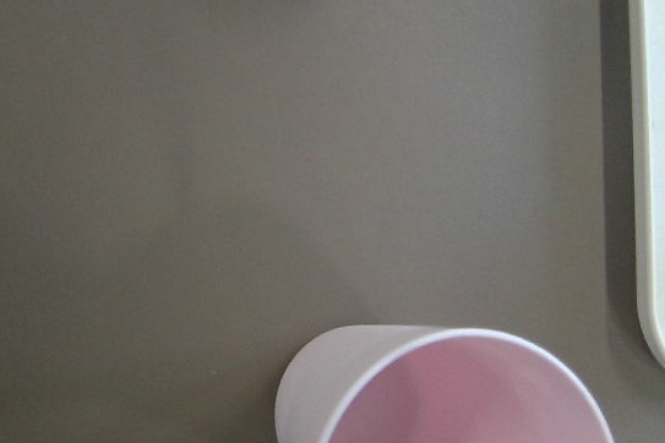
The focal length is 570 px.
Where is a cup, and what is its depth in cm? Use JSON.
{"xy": [407, 413], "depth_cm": 20.3}
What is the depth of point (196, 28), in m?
0.207
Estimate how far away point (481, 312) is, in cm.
22.0
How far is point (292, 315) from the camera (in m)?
0.204
